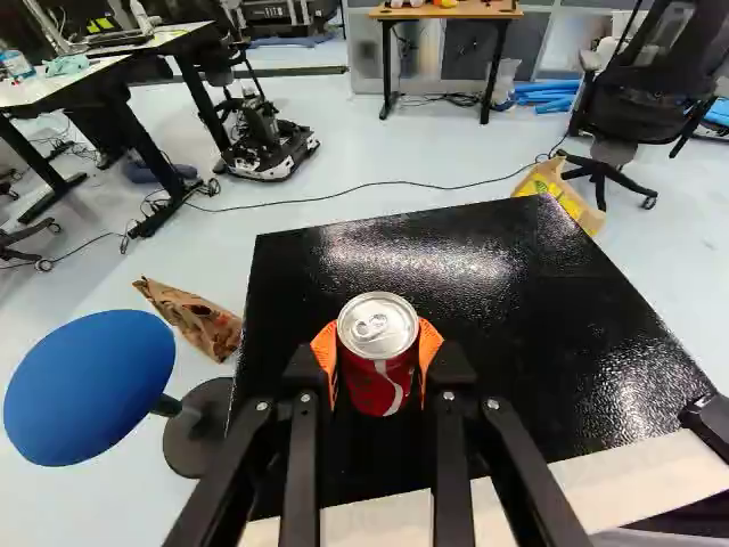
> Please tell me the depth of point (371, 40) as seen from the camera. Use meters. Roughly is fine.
~2.47 meters
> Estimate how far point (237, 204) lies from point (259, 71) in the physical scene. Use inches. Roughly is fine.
~110 inches
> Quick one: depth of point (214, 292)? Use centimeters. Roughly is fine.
~138 centimeters
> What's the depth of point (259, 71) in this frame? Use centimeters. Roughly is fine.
~343 centimeters
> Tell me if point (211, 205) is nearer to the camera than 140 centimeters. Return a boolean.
False
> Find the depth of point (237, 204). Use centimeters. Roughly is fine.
~180 centimeters
